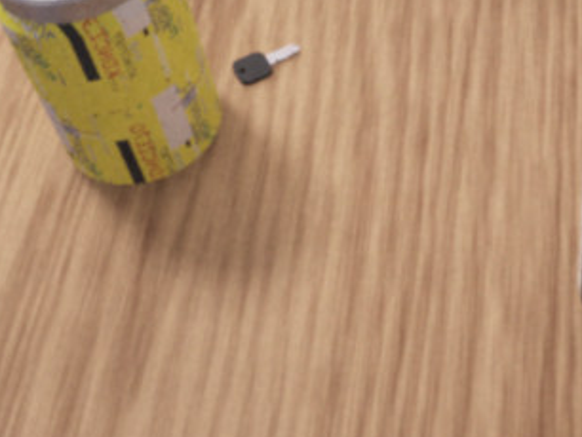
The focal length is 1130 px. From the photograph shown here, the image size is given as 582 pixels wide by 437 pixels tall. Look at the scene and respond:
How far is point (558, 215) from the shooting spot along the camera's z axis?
0.556 meters

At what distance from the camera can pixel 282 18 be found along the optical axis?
26.52 inches

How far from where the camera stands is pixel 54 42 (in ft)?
1.725

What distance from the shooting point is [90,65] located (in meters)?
0.537

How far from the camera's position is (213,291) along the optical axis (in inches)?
22.24

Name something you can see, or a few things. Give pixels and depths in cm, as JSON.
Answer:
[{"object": "key", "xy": [261, 65], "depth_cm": 64.8}]
